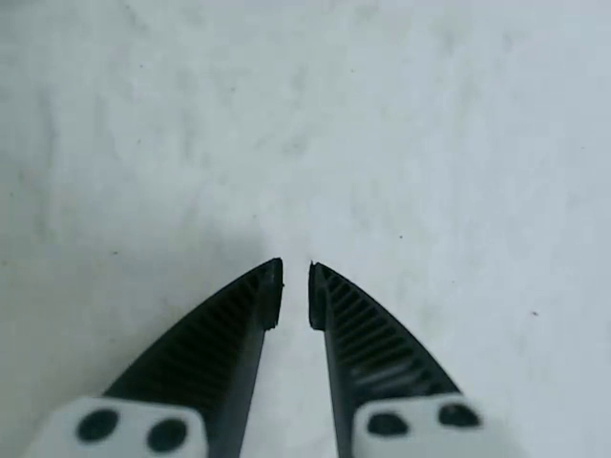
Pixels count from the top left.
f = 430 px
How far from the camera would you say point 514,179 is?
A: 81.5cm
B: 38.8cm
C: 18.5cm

C

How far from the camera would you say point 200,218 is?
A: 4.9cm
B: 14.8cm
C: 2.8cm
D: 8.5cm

B

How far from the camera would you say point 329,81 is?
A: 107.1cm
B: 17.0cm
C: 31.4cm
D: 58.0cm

B

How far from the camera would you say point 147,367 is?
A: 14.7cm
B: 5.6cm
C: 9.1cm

C

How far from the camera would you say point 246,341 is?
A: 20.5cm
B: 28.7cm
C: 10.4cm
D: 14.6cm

C

